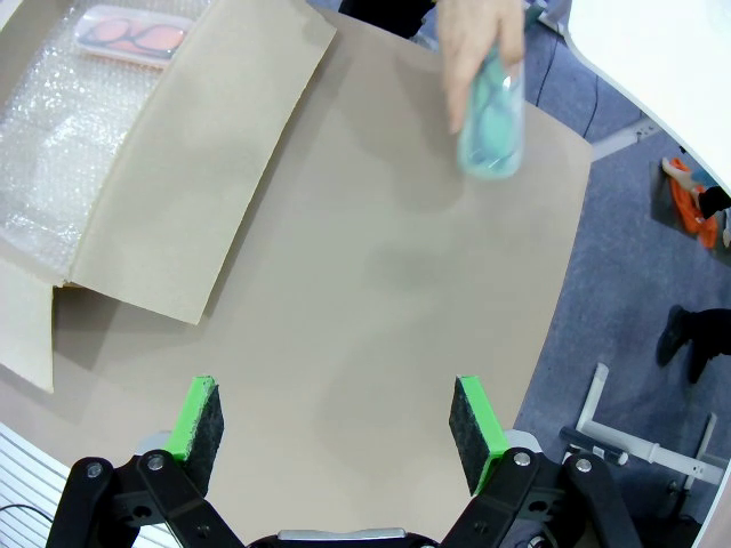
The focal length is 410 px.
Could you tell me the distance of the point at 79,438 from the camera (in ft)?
1.12

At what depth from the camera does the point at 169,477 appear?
0.08 meters

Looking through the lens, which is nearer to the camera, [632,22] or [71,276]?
[71,276]

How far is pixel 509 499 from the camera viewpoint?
7.9 centimetres

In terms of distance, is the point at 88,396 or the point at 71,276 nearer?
the point at 71,276

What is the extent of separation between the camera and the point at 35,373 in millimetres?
286

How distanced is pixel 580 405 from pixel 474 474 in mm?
1597

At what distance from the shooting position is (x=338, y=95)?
1.342 feet

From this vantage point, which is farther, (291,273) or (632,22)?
(632,22)

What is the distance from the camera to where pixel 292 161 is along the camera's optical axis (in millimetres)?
397

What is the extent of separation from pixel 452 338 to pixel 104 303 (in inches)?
14.14

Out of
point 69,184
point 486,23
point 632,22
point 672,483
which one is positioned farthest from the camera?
point 672,483

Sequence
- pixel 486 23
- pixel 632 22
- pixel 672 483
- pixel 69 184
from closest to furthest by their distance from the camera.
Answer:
pixel 486 23 → pixel 69 184 → pixel 632 22 → pixel 672 483

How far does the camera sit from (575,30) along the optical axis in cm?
48.4

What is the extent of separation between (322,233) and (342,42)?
0.737 feet

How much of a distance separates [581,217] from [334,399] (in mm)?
1410

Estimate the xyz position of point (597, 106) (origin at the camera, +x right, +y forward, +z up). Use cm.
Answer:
(100.7, 148.5, 76.2)

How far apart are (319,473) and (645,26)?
879 millimetres

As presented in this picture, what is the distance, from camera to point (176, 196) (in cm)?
31.5

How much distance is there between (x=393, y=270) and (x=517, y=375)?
0.18 meters

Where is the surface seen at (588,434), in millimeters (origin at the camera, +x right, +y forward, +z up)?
(837, 1324, -574)

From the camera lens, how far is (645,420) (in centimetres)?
148.0

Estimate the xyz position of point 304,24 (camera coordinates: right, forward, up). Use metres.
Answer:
(-0.062, 0.356, 0.259)
